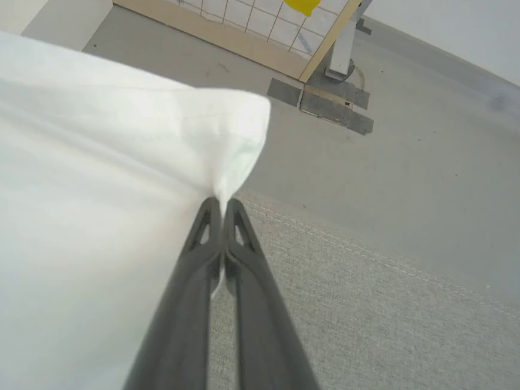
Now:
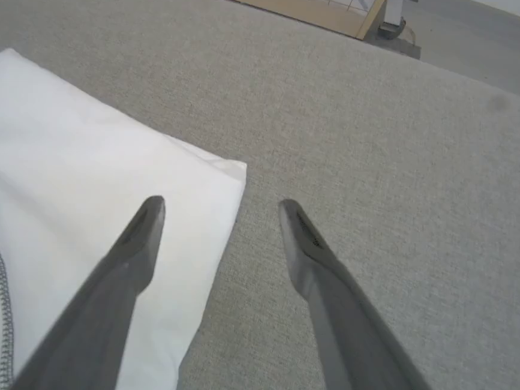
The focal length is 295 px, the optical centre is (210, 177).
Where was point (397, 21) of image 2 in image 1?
[345, 69]
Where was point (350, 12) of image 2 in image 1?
[292, 54]
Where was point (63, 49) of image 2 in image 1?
out of view
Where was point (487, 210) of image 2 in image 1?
out of view
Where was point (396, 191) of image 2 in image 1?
out of view
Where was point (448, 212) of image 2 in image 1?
out of view
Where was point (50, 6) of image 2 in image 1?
out of view
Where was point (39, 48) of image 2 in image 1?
out of view
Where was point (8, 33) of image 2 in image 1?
out of view
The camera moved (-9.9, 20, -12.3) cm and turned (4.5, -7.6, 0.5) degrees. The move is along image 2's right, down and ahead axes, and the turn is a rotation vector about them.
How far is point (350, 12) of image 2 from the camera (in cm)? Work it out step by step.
In image 1: (292, 54)
Lens distortion: small
With the camera's turn undone = (292, 54) rotated by (-4.5, 7.6, -0.5) degrees = (332, 75)
Shift in y = 75 - 12 = 63 px
Pixels from centre = 75 - 177 = -102 px
Depth = (focal length * move down - pixels from centre * move ahead) / shift = (295 * 20 - (-102) * (-12.3)) / 63 = (5900 - 1254.6) / 63 = 4645.4 / 63 = 73.7 cm
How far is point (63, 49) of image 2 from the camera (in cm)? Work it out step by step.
In image 1: out of view, so can't triangulate
Estimated depth: about 26.8 cm
